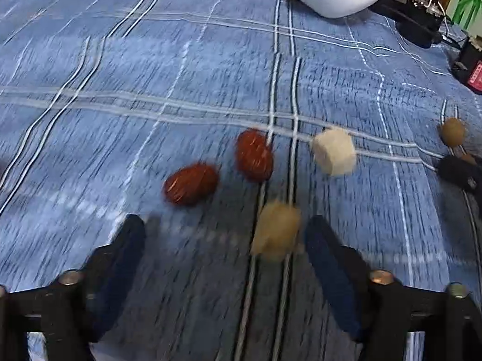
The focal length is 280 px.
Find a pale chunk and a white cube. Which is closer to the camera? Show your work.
Pale chunk: pixel (276, 231), depth: about 11.7 cm
White cube: pixel (334, 151), depth: about 14.0 cm
Compare the depths: 11.7 < 14.0
Answer: pale chunk
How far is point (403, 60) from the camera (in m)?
0.248
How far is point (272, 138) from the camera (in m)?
0.169
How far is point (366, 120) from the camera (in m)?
0.186
